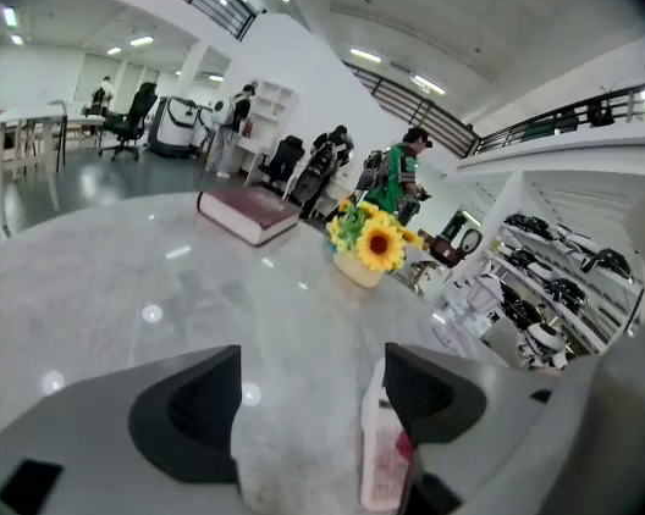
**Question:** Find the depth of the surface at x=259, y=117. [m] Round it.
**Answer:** about 2.91 metres

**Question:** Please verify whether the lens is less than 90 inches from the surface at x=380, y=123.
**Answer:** no

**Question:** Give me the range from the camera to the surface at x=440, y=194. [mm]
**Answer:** about 4404 millimetres

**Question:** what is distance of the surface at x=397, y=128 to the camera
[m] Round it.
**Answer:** about 3.87 metres

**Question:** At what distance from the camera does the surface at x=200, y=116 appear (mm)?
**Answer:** about 2682 millimetres

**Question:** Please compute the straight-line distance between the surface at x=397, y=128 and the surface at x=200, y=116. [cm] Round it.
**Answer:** about 443 centimetres

